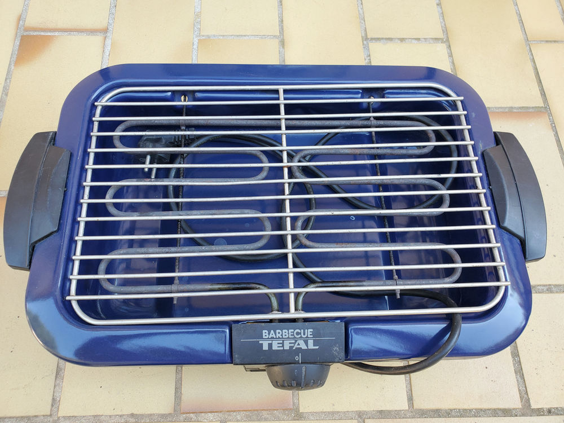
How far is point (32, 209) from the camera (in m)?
0.418
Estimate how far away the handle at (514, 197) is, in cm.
46.1
